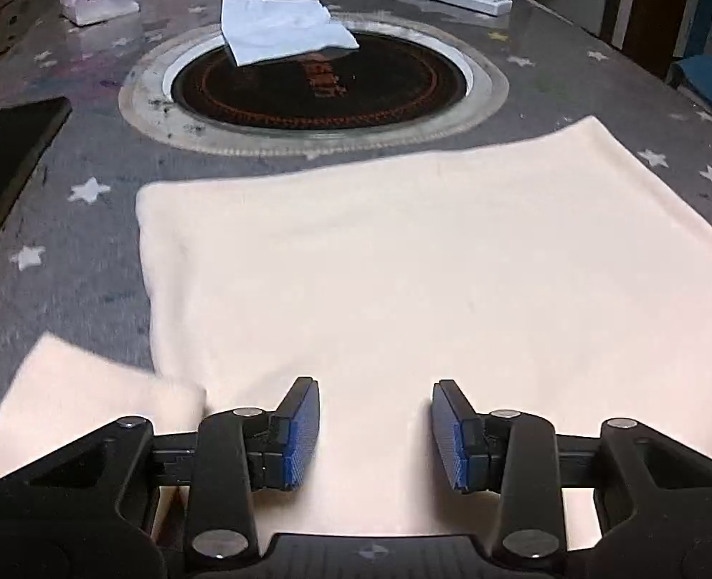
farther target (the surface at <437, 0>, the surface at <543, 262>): the surface at <437, 0>
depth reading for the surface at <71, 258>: 23cm
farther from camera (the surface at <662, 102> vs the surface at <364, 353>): the surface at <662, 102>
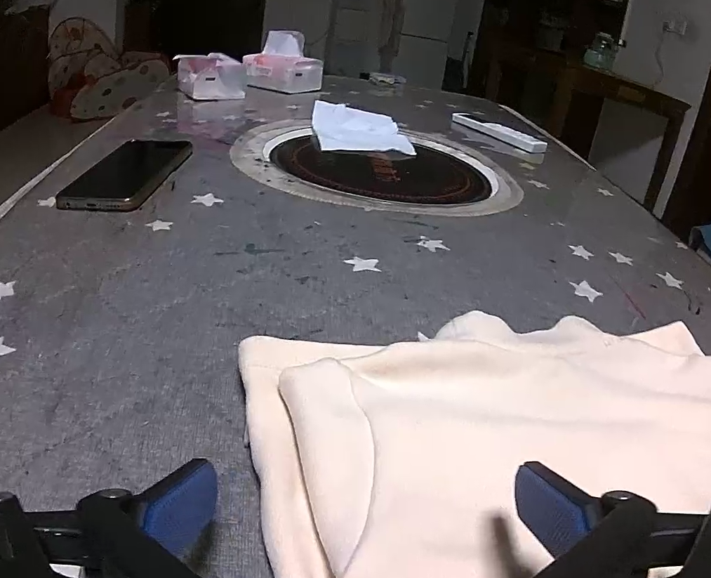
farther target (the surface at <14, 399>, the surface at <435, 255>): the surface at <435, 255>
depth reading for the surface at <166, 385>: 22cm
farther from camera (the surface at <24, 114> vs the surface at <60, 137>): the surface at <24, 114>
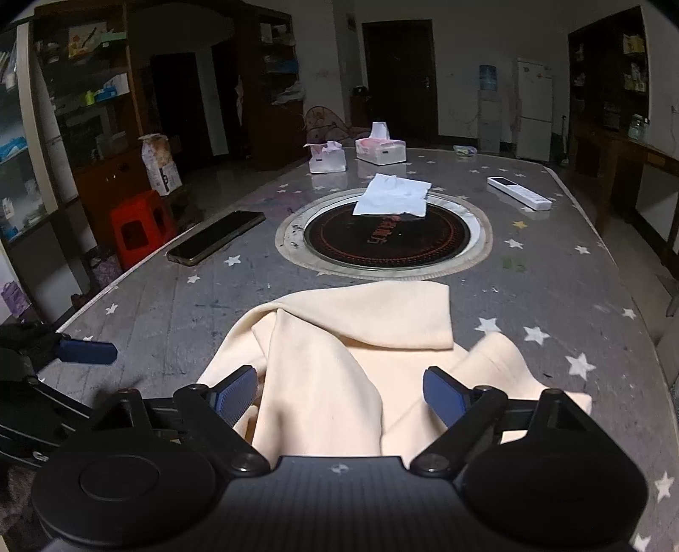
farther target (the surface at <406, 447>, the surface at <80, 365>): the surface at <80, 365>
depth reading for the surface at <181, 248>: 44cm
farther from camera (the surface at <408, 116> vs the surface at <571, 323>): the surface at <408, 116>
